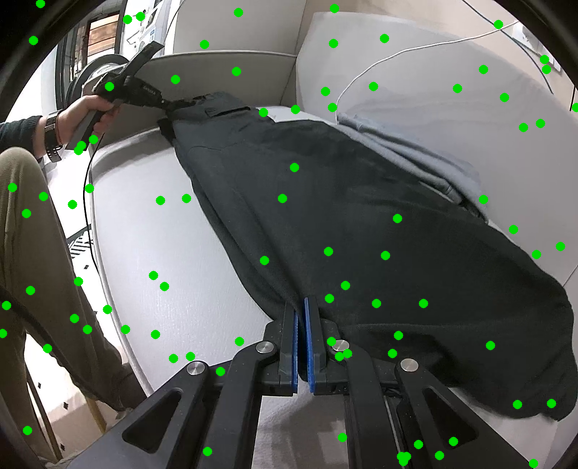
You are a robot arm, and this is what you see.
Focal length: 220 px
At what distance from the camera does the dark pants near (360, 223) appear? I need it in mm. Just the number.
201
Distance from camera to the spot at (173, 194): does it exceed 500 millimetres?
No
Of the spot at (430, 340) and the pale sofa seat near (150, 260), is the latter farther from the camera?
Yes
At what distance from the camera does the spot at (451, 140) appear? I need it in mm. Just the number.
385
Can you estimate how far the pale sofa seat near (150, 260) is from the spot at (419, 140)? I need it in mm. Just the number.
570
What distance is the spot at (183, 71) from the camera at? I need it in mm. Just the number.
375
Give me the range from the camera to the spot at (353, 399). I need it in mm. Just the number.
51
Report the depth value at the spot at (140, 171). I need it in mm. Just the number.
262
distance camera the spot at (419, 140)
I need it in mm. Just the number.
436
